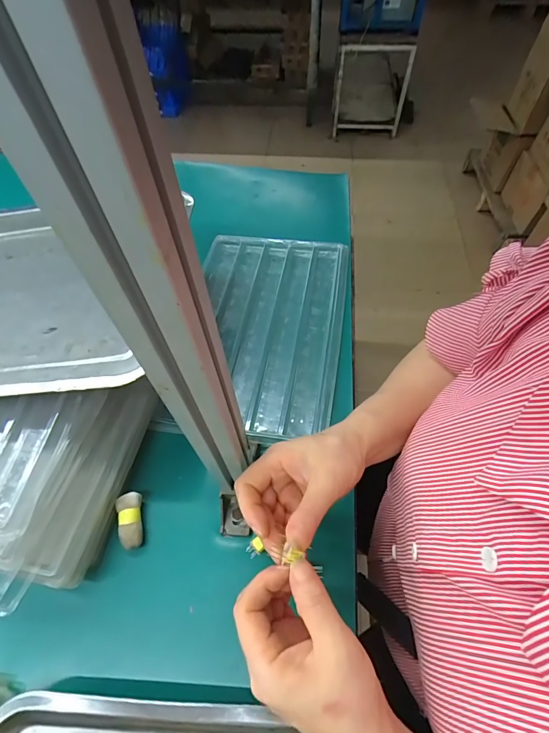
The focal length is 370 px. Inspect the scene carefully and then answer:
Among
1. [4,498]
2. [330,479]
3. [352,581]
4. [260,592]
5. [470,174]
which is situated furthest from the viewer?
[470,174]

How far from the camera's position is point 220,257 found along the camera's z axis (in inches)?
22.35

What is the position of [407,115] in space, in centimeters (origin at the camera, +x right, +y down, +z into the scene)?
(85.0, -160.1, 233.6)

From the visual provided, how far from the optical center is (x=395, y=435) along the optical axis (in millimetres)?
316

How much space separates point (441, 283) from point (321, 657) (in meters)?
1.663

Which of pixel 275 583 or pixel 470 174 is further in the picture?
pixel 470 174

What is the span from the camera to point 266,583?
0.234 meters

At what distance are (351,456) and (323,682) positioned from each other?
0.443 ft

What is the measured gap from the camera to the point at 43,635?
327 millimetres

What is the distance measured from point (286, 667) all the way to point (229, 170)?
0.757 metres

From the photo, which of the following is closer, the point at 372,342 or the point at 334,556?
the point at 334,556

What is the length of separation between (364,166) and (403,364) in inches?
86.69

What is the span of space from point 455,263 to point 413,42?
1.423 m

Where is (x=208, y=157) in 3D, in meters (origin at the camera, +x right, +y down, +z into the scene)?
(-0.367, -1.166, 2.047)

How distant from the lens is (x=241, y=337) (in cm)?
47.9

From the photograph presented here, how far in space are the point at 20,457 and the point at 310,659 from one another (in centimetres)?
27.5

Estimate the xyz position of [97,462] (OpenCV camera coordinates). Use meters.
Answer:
(-0.170, 0.092, 0.350)

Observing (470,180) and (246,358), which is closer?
(246,358)

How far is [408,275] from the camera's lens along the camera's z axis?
5.963 ft

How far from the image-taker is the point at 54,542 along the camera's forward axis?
31.6 centimetres

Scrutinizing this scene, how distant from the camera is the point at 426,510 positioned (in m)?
0.326

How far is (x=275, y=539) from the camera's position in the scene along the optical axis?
25.5cm

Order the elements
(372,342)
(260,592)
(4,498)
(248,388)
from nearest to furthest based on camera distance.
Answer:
(260,592)
(4,498)
(248,388)
(372,342)
